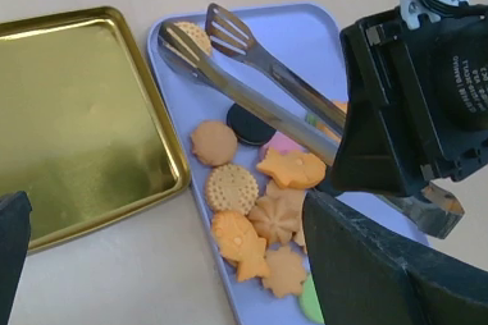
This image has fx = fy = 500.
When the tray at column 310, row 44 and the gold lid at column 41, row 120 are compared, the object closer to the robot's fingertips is the gold lid.
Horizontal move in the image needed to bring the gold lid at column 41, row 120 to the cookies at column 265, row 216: right.
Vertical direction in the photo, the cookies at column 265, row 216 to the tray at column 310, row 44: up.
